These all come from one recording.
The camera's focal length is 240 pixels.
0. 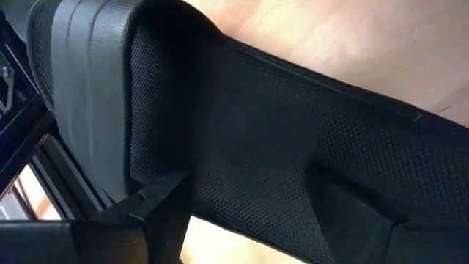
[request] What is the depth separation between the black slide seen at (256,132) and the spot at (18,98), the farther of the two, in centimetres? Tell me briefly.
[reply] 8.4cm more distance.
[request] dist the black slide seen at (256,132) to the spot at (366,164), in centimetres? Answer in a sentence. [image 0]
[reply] They're about 4.5cm apart.
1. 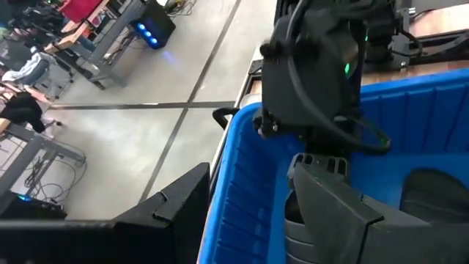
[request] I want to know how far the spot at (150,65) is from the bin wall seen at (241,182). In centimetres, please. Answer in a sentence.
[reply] They're about 323.1cm apart.
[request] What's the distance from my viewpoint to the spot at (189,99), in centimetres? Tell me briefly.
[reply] Approximately 241.8cm.
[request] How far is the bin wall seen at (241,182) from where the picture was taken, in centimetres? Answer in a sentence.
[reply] It's about 42.2cm away.
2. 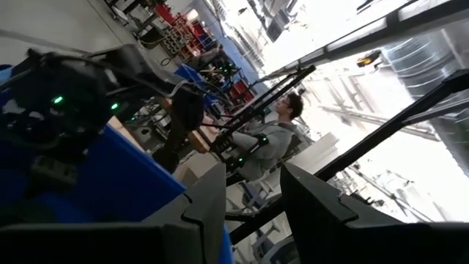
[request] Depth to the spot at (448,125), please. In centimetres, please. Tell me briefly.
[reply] 223.4cm or so.
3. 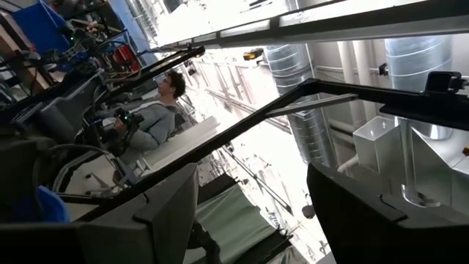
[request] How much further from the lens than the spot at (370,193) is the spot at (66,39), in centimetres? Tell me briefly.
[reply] 156.8cm farther.
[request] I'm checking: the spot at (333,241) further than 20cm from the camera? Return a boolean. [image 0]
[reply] False
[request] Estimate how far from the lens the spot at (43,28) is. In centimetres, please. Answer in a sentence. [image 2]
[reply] I'd estimate 260.4cm.
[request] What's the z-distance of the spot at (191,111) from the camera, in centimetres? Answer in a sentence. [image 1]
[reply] Its depth is about 229.2cm.
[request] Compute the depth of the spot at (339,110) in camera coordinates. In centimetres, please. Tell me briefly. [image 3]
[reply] Close to 266.9cm.
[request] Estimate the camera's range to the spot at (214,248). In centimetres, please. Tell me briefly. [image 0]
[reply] Around 15.5cm.
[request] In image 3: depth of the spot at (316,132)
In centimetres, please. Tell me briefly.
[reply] Close to 285.6cm.
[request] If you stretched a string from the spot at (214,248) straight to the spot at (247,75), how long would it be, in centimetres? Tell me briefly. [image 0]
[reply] About 11.4cm.
